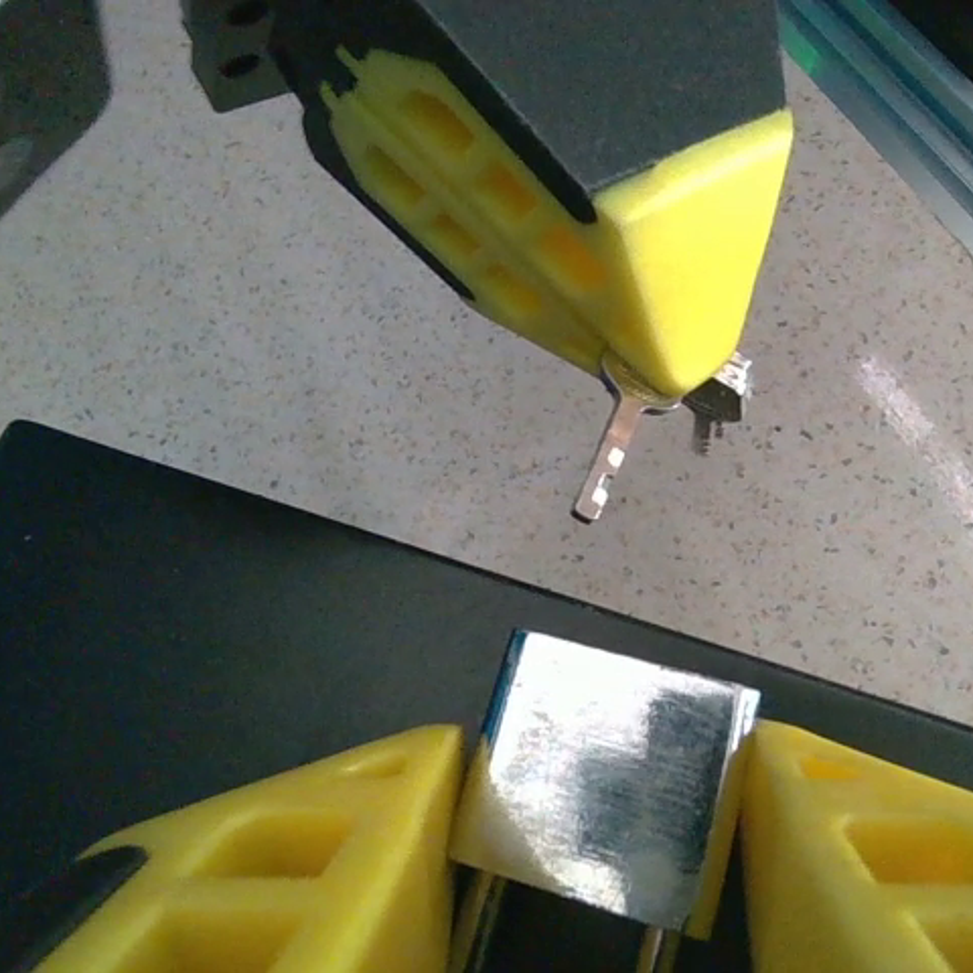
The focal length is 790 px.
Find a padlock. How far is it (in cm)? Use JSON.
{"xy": [607, 781], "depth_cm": 8.4}
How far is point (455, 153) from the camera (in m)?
0.105
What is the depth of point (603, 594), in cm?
28.5
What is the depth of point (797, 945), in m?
0.070
